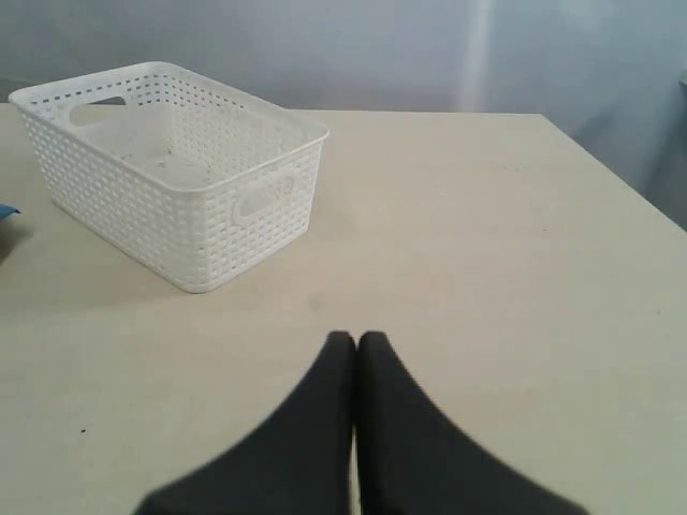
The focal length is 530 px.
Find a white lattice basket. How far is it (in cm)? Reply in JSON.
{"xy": [196, 176], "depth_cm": 51.3}
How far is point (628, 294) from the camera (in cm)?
42.5
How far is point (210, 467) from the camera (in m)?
0.064
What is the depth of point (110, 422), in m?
0.293
